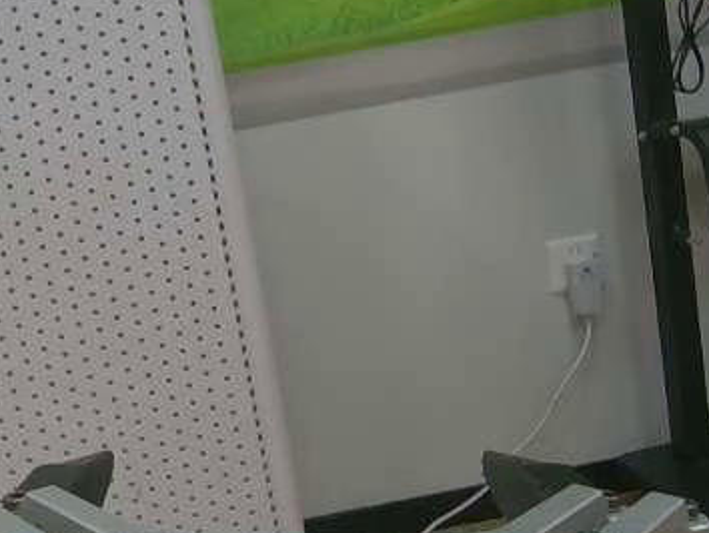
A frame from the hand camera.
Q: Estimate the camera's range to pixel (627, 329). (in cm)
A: Depth: 133.9 cm.
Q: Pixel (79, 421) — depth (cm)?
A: It's about 68.0 cm away.
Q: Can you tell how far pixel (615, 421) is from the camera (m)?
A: That's 1.352 m.
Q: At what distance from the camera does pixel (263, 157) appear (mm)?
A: It's roughly 1211 mm from the lens.
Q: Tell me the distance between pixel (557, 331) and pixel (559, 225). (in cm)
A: roughly 17.1 cm
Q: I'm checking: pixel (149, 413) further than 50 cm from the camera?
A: yes
